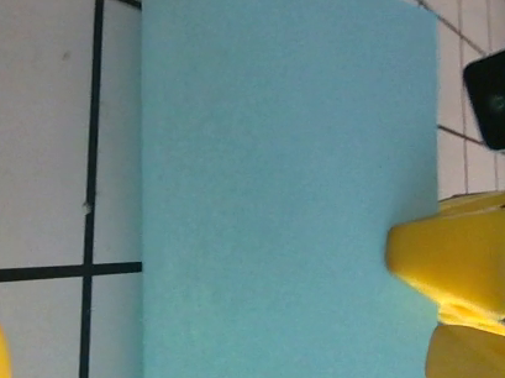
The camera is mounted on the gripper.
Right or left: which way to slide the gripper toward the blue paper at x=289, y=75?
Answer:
Right
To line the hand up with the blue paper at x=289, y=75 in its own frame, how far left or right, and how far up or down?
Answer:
0.02 meters to the right and 0.03 meters up
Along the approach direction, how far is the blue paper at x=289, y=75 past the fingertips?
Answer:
0.08 meters
